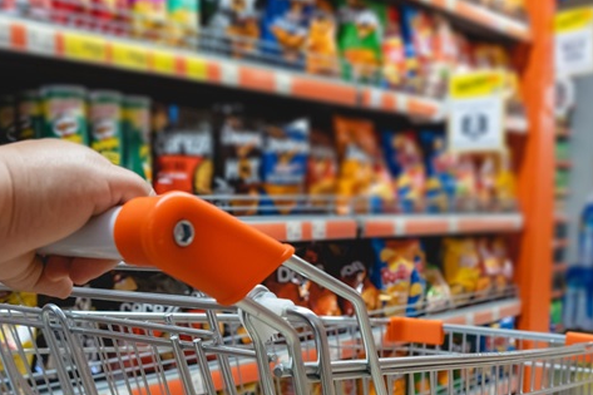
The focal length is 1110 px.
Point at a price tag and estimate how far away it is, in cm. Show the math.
Position in the image: (477, 112)
Endpoints: (474, 151), (479, 72)
Span in the image = √((479 - 474)² + (151 - 72)²) = 79 px
Actual span ≈ 21.7 cm
Depth = focal length × actual span / span in the image = 1110 × 21.7 / 79 = 304.9 cm
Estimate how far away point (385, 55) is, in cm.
330.3
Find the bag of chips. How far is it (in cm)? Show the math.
Position in the image: (238, 162)
Endpoints: (236, 107), (240, 215)
Span in the image = √((240 - 236)² + (215 - 107)²) = 108 px
Actual span ≈ 26.1 cm
Depth = focal length × actual span / span in the image = 1110 × 26.1 / 108 = 268.2 cm
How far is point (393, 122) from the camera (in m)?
3.630
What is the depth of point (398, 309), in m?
2.203
